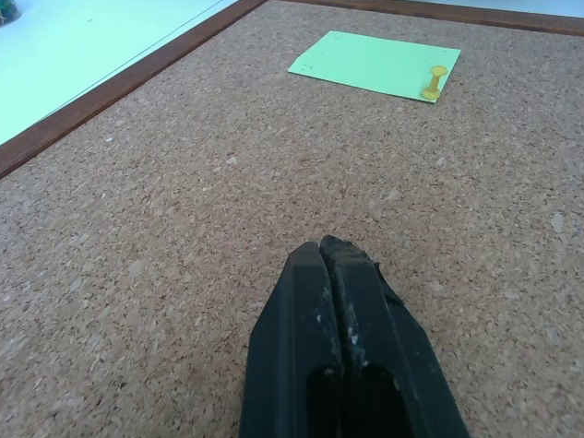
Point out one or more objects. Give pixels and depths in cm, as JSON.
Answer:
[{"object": "yellow pushpin", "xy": [434, 82], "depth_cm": 16.1}]

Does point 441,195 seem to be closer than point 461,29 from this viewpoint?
Yes

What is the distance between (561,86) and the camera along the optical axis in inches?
6.25

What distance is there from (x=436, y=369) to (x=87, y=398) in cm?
8.0

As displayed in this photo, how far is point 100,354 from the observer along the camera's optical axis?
9.3cm

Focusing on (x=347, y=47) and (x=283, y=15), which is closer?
(x=347, y=47)

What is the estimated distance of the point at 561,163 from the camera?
0.127 m

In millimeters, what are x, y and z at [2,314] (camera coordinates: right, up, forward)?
(-83, -28, 102)

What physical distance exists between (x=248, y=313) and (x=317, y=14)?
0.208 m

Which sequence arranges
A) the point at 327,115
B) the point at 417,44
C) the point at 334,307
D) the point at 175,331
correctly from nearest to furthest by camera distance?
the point at 334,307, the point at 175,331, the point at 327,115, the point at 417,44

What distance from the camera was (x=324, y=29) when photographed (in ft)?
0.705

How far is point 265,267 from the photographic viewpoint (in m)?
0.107

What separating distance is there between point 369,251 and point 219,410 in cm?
5.9

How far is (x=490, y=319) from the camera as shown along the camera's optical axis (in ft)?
0.301

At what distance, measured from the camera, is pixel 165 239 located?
117 millimetres

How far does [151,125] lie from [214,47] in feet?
0.258

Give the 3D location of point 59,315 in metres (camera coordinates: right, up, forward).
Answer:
(-0.066, -0.027, 0.101)

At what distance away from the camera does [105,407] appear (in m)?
0.084
